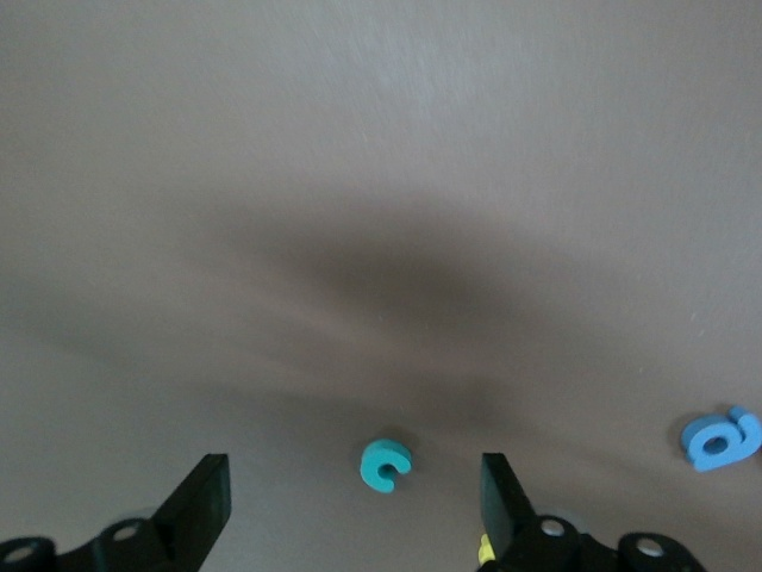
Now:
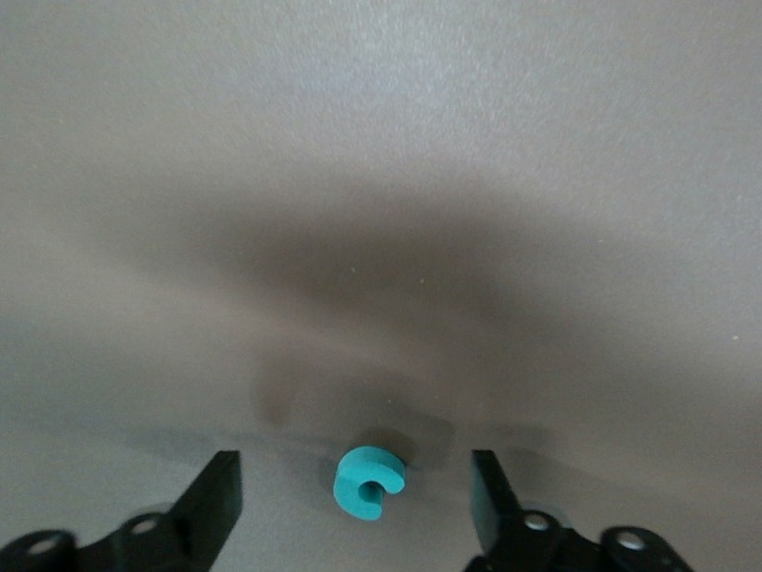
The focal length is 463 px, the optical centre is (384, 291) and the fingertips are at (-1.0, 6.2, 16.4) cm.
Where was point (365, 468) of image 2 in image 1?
[382, 454]
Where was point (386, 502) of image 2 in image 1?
[398, 479]
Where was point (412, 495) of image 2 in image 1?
[420, 472]
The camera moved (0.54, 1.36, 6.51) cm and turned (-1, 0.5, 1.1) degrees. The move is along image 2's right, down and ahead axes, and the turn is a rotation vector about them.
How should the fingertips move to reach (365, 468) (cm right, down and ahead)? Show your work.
In image 1: (382, 454)
Lens distortion: small
Corrected for the turn = (382, 454) rotated by (1, -0.5, -1.1) degrees = (381, 445)
Disparity in y = 445 - 468 = -23 px
Pixels from centre = 445 - 291 = 154 px
Depth = (focal length * move down - pixels from centre * move ahead) / disparity = (463 * 1.36 - 154 * 6.51) / (-23) = (629.68 - 1002.54) / (-23) = -372.86 / (-23) = 16.2 cm
Right of the camera = (x - centre x) * depth / focal length = (365 - 384) * 16.2 / 463 = -0.7 cm
Down from the camera = (y - centre y) * depth / focal length = (468 - 291) * 16.2 / 463 = 6.2 cm
From the fingertips = (right, down, depth) - fingertips = (-0.7, 6.2, 16.2) - (-1.0, 6.2, 16.4) = (0.3, 0.0, -0.2) cm
Between the fingers? yes
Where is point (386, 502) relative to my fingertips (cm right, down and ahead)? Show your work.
In image 1: (398, 479)
Lens distortion: small
Corrected for the turn = (398, 479) rotated by (1, -0.5, -1.1) degrees = (397, 469)
Disparity in y = 469 - 502 = -33 px
Pixels from centre = 469 - 291 = 178 px
Depth = (focal length * move down - pixels from centre * move ahead) / disparity = (463 * 1.36 - 178 * 6.51) / (-33) = (629.68 - 1158.78) / (-33) = -529.1 / (-33) = 16.0 cm
Right of the camera = (x - centre x) * depth / focal length = (386 - 384) * 16.0 / 463 = 0.1 cm
Down from the camera = (y - centre y) * depth / focal length = (502 - 291) * 16.0 / 463 = 7.3 cm
From the fingertips = (right, down, depth) - fingertips = (0.1, 7.3, 16.0) - (-1.0, 6.2, 16.4) = (1.1, 1.1, -0.4) cm
Between the fingers? maybe
